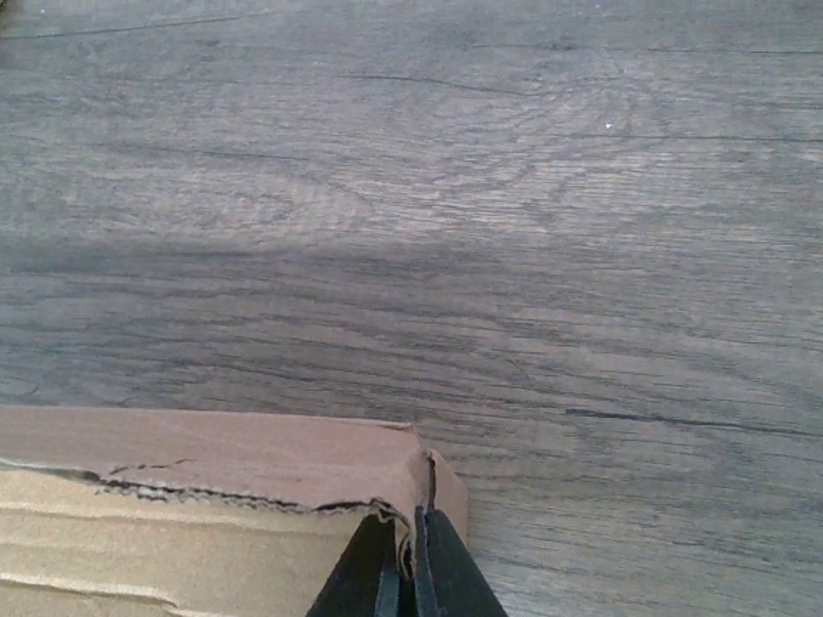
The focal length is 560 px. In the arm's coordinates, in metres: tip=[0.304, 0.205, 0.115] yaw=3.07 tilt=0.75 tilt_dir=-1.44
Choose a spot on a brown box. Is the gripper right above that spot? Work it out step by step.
Brown box: pixel (85, 571)
Spot straight below the gripper: (404, 545)
Offset right in the picture ≈ -0.083 m
Offset up in the picture ≈ -0.009 m
Picture right, in the arm's axes = (cos(yaw), sin(yaw)) = (cos(3.07), sin(3.07)) = (-0.997, 0.072)
Picture up, in the arm's axes = (-sin(yaw), cos(yaw)) = (-0.072, -0.997)
Move = offset right · picture right + offset up · picture up = -0.083 · (-0.997, 0.072) + (-0.009) · (-0.072, -0.997) = (0.083, 0.003) m
Target = tip + move = (0.304, 0.205) + (0.083, 0.003) = (0.387, 0.208) m
Length of the move = √(0.083² + 0.003²) = 0.083 m
Lined up (within 0.02 m)? 0.083 ≥ 0.02, so no
